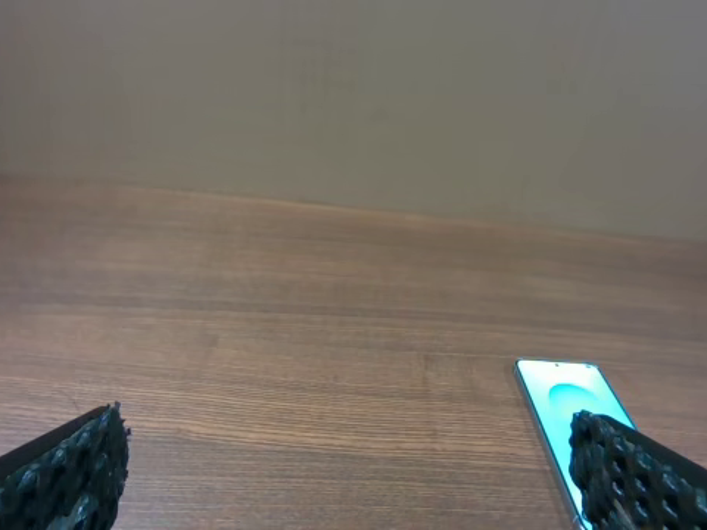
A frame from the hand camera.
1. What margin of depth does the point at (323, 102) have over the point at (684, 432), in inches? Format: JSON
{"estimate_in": 9.2}
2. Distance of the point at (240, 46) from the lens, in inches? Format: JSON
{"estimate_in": 21.5}
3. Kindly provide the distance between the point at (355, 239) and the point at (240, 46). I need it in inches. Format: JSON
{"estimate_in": 10.1}
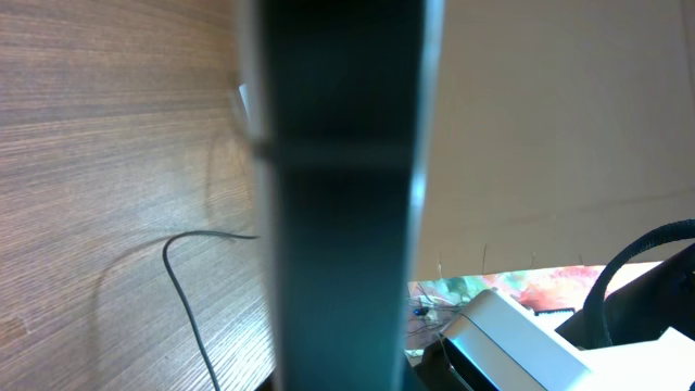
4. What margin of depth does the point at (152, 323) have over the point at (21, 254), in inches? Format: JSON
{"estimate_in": 3.2}
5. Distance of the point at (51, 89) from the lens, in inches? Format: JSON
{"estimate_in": 12.4}
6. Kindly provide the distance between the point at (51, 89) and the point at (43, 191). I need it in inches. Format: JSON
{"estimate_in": 3.7}
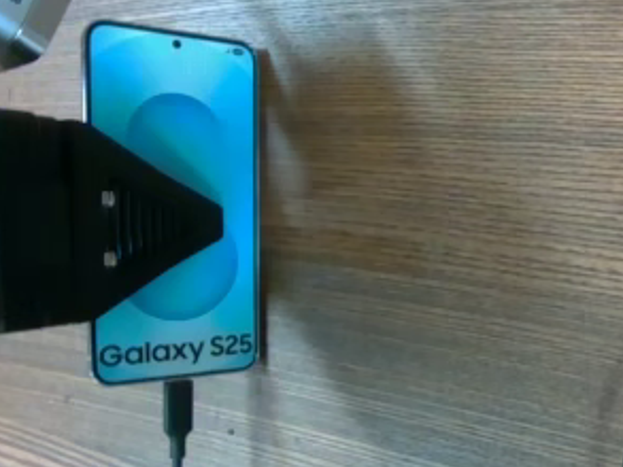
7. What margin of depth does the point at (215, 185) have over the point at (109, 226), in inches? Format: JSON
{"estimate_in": 2.1}
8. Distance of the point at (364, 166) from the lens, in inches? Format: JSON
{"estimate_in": 11.5}
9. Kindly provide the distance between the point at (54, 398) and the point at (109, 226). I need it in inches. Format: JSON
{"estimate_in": 7.8}
